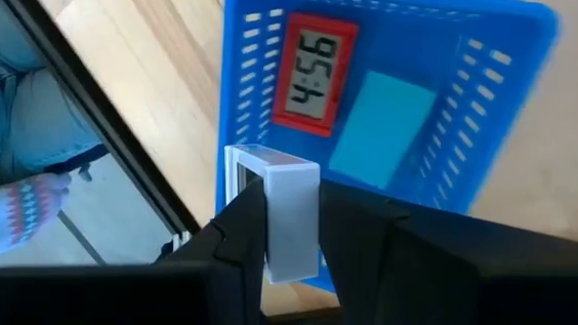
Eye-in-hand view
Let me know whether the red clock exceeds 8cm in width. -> No.
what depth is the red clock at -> 18.2cm.
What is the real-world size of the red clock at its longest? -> 6.3cm.
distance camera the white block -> 9.2cm.
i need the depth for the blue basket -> 11.6cm.
